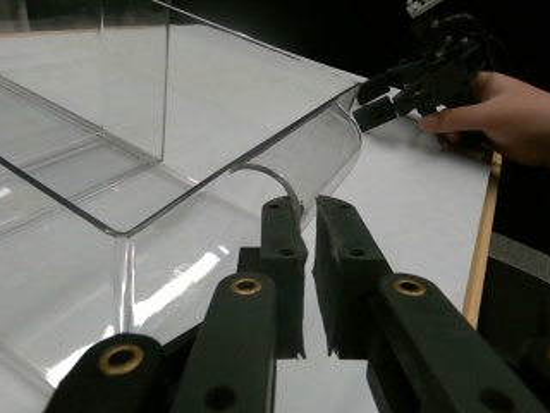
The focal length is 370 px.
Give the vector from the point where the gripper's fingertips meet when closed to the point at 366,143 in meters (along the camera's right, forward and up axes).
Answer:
(0.085, 0.263, 0.071)

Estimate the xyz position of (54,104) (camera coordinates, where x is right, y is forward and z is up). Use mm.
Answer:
(-182, 303, 85)

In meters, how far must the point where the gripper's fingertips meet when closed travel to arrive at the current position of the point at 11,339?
0.123

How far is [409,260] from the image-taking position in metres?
0.237

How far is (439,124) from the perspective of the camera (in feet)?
1.228

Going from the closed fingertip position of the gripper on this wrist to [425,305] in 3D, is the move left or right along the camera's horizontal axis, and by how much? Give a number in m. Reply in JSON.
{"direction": "right", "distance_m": 0.019}

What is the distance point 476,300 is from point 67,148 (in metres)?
0.281

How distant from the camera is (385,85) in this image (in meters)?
0.442

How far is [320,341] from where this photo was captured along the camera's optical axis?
0.572 feet

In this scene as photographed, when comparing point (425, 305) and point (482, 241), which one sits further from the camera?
point (482, 241)

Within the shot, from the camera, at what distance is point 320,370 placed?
16.2 cm

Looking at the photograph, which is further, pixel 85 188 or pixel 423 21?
pixel 423 21

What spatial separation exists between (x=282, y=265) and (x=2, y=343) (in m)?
0.130

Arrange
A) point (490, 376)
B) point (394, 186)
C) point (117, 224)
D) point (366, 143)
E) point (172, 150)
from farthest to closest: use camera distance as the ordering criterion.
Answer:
1. point (366, 143)
2. point (394, 186)
3. point (172, 150)
4. point (117, 224)
5. point (490, 376)

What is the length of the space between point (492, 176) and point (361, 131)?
0.459 ft

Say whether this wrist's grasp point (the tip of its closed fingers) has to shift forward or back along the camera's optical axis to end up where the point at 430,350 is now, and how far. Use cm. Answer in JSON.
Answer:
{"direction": "back", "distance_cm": 5.8}

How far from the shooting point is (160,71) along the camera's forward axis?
236 millimetres

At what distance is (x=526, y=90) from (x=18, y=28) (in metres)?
0.442

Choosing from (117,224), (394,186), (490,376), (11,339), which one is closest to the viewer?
(490,376)

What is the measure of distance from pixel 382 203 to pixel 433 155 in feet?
0.456

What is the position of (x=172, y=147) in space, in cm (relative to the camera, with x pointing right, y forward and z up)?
(-7.3, 26.4, 4.2)

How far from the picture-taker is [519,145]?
1.202 ft

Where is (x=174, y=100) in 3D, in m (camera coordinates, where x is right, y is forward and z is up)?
(-0.066, 0.244, 0.070)

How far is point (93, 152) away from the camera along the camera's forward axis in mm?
259

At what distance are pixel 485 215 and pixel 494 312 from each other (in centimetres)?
11.7

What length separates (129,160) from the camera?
26.1 cm

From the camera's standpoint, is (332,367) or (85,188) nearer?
(332,367)
